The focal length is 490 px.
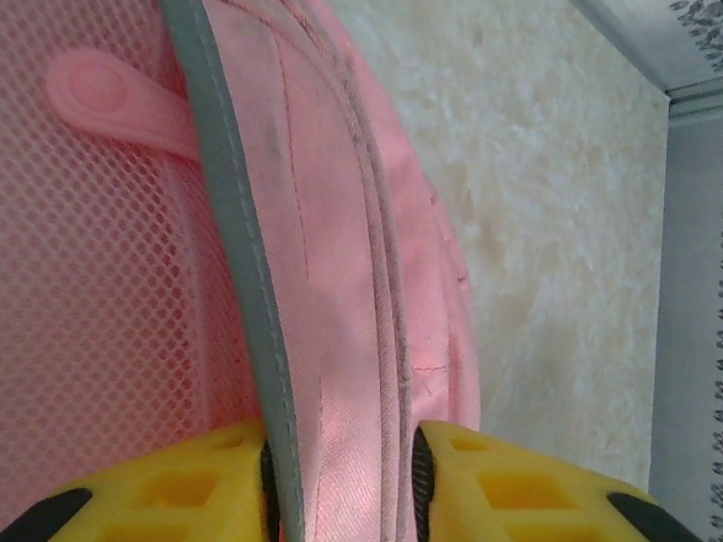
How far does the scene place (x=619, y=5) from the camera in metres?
0.463

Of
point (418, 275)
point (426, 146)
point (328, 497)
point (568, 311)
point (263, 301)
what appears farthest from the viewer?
point (568, 311)

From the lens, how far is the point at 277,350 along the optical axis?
8.5 cm

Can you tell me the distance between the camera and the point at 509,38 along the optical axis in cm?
34.9

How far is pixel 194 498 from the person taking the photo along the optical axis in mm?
72

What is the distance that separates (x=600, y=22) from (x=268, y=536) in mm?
518

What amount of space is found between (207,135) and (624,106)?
513 millimetres

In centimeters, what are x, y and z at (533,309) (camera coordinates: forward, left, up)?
(37.5, -13.1, -2.9)

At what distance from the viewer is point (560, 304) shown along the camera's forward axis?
0.404 meters

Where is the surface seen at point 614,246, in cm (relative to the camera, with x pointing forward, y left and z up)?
(47.4, -24.5, 2.4)

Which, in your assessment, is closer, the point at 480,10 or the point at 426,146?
the point at 426,146

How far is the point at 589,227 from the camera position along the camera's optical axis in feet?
1.433

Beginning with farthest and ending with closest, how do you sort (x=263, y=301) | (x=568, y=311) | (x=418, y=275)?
(x=568, y=311) > (x=418, y=275) > (x=263, y=301)

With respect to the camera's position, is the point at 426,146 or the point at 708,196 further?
the point at 708,196

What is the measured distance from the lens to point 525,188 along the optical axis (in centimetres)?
36.6

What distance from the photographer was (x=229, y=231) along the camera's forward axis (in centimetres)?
8.5

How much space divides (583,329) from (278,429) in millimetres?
407

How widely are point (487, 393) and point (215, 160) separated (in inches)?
11.61

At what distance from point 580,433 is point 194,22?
1.489ft

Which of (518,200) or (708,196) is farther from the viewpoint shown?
(708,196)

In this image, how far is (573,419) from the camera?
1.389 feet

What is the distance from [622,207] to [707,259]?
8.13 inches

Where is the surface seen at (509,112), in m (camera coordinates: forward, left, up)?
(0.350, -0.107, 0.114)
